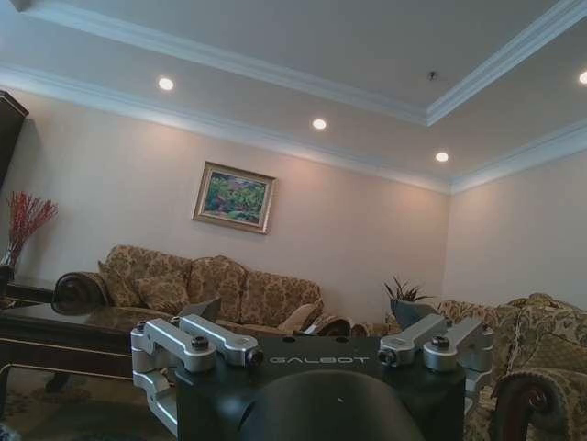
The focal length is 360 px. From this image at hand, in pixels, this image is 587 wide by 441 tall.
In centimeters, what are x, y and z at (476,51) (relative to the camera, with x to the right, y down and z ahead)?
(135.1, -125.0, 259.4)

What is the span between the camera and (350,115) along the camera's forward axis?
3.551 meters

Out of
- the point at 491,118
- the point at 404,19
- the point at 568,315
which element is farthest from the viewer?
the point at 491,118

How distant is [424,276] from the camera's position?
4.380 m

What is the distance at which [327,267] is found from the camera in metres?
4.133

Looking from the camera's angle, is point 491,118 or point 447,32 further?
point 491,118

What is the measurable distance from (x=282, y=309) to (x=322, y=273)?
2.479 ft

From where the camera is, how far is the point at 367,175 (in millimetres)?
4438

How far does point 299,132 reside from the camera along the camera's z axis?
412.3cm

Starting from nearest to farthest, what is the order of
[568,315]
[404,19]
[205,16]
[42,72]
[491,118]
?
[568,315] < [404,19] < [205,16] < [491,118] < [42,72]

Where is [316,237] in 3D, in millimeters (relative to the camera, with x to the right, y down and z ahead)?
(299, 163, 4163)

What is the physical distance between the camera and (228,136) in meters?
4.110

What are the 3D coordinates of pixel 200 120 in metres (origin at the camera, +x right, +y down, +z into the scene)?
(-1.028, -1.162, 4.058)

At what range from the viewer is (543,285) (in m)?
3.064

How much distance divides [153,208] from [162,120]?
3.243ft

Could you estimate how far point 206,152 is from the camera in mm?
4031

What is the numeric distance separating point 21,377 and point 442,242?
433.4cm

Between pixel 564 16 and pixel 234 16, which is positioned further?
pixel 234 16

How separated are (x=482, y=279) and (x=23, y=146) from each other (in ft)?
16.254

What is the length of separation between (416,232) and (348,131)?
155.8 cm

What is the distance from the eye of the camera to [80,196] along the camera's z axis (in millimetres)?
3655

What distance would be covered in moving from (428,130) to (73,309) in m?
3.348

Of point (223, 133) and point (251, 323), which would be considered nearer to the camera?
point (251, 323)
